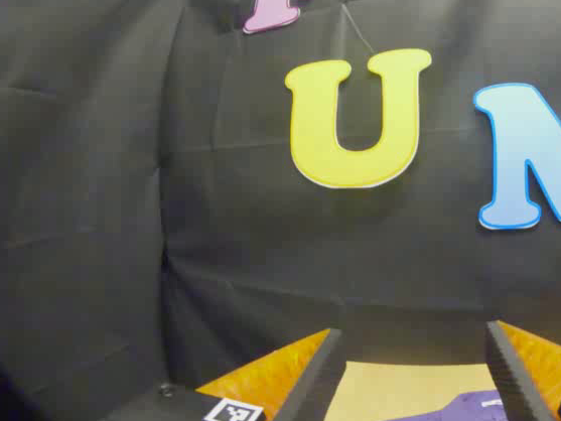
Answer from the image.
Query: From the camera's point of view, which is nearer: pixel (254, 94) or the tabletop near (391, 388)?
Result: tabletop near (391, 388)
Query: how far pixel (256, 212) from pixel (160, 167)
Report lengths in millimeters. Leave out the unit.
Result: 421
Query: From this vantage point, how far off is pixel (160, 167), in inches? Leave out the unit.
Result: 40.1
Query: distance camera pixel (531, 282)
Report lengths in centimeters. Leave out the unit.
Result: 49.4
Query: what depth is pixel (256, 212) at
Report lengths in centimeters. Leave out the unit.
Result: 83.3
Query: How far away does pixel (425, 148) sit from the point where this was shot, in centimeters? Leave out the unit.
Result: 60.5
